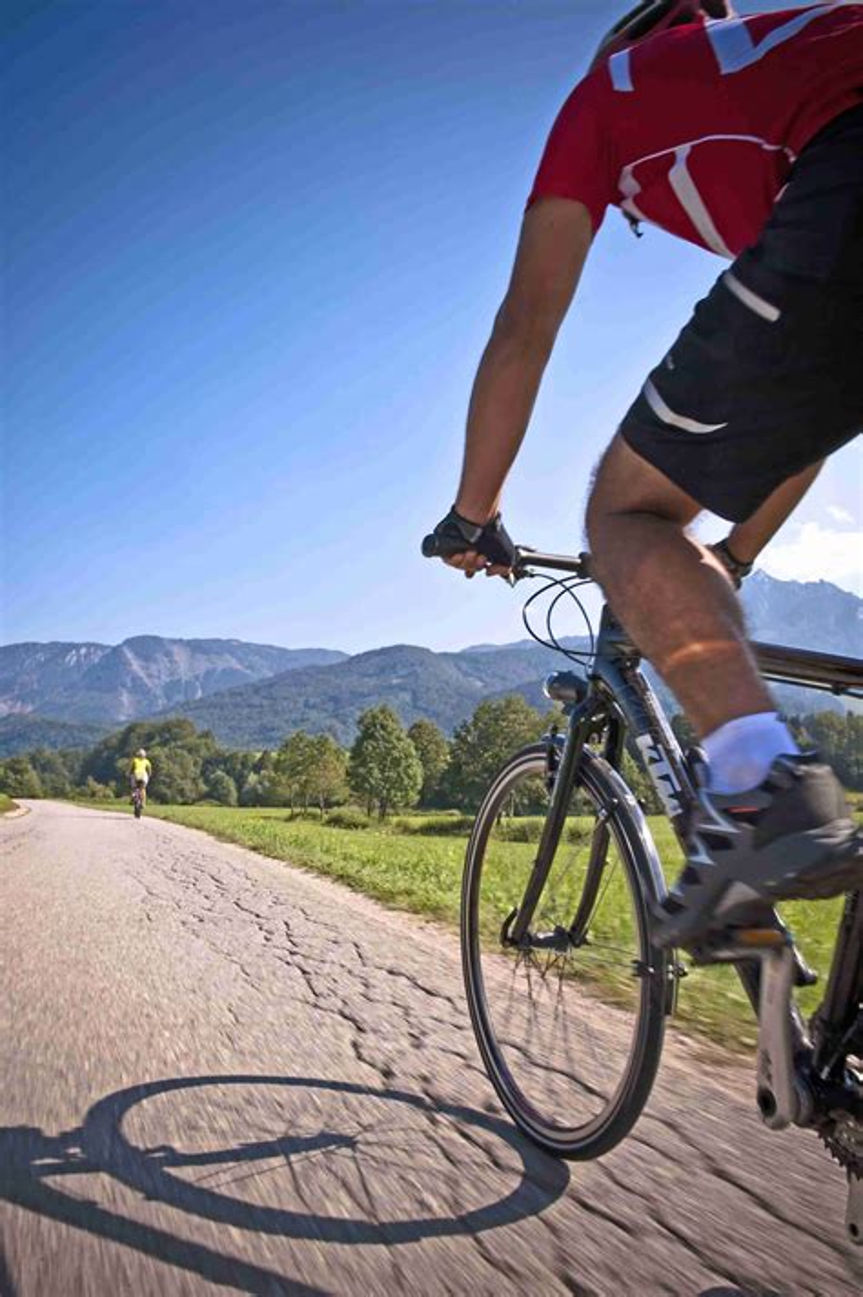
1. Q: distance between the bicycle tire at [647, 979] and the white cycling sock at [747, 751], in feet? Format: JSON
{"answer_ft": 2.0}
2. How wide is the white cycling sock where the fingers would close on it, in feet? Format: JSON
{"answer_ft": 0.3}
3. Could you figure out which of the bicycle tire at [647, 979] and the white cycling sock is farther away? Format: JSON
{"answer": "bicycle tire"}
4. I'm curious how long the bicycle tire at [647, 979] is. Use feet. Format: JSON
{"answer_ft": 2.3}
